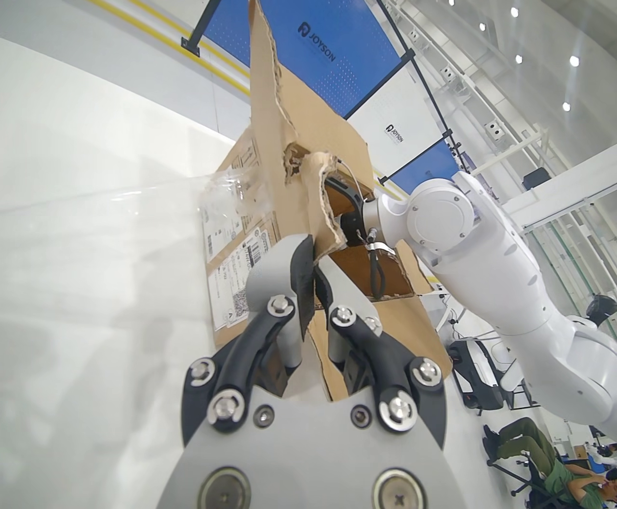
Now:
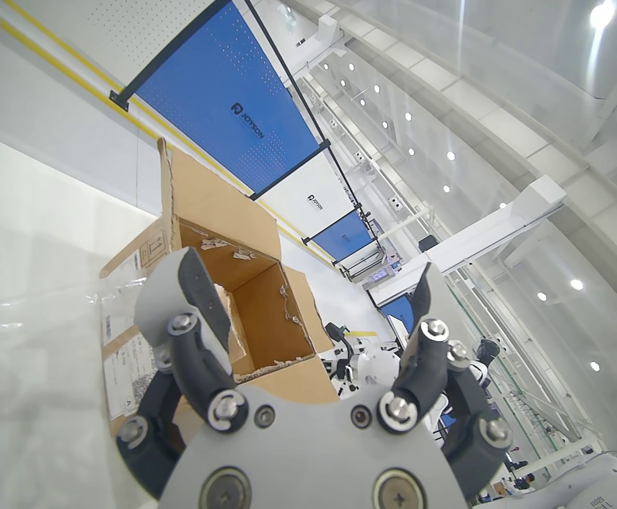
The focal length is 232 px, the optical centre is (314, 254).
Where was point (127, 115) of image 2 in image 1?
[200, 60]
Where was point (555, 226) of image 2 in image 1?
out of view
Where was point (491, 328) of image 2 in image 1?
[604, 285]
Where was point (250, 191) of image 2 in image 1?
hidden
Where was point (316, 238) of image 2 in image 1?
[394, 177]
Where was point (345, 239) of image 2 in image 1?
[429, 176]
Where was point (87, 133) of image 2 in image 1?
[168, 85]
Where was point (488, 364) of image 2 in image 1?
[599, 323]
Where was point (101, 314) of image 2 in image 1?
[203, 233]
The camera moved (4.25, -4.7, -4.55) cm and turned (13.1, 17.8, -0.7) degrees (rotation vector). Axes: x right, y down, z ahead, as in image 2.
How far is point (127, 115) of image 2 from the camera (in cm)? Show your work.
In image 1: (200, 60)
Lens distortion: too large to triangulate
Estimated depth ≈ 154.8 cm
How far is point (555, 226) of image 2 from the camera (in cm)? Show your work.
In image 1: out of view, so can't triangulate
Estimated depth ≈ 620.7 cm
